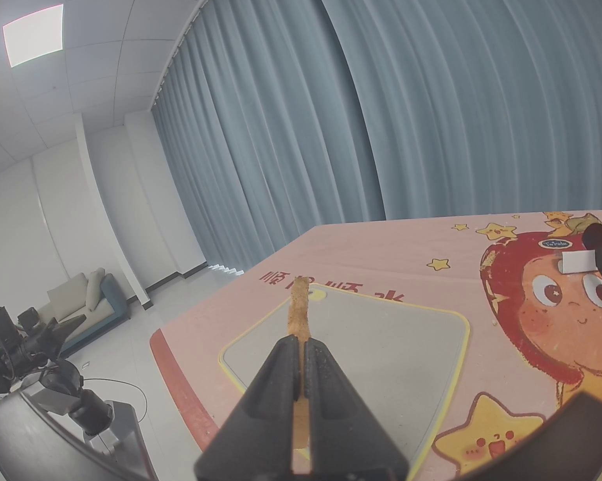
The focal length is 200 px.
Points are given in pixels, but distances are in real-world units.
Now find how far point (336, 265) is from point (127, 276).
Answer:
Going straight from point (127, 276) to point (336, 265) covers 309 cm.
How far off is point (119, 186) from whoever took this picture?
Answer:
Looking through the camera, point (119, 186) is about 250 cm away.
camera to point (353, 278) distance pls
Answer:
The camera is separated from point (353, 278) by 34 cm.
